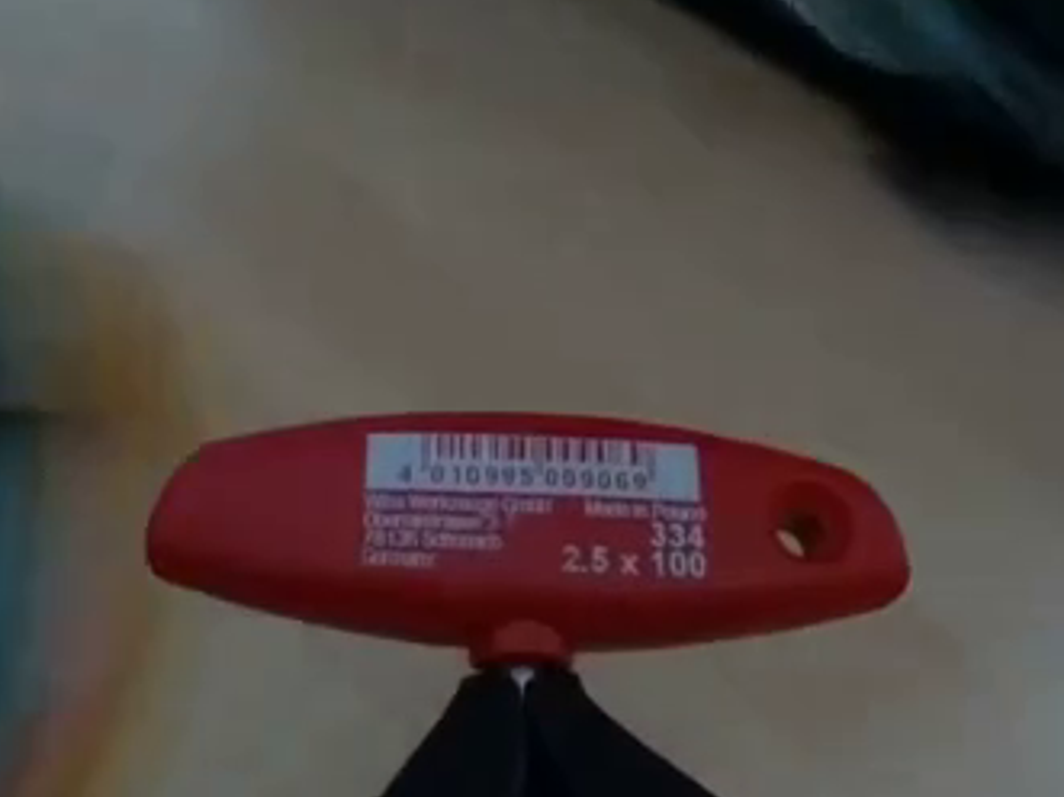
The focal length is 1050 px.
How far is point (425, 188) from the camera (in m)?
0.248
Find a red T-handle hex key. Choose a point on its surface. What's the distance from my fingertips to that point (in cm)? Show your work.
Where the fingertips would meet: at (521, 714), depth ~ 10.9 cm
Red T-handle hex key: at (525, 528), depth ~ 10.5 cm
Forward = object depth - fingertip depth = 10.5 - 10.9 = -0.4 cm
Right of the fingertips ~ 0.0 cm
Down from the fingertips ~ -1.9 cm
Straight-line distance = sqrt(forward**2 + right**2 + down**2) = sqrt((-0.4)**2 + 0.0**2 + (-1.9)**2) = 1.9 cm
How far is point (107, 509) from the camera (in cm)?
19.2
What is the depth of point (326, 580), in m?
0.106
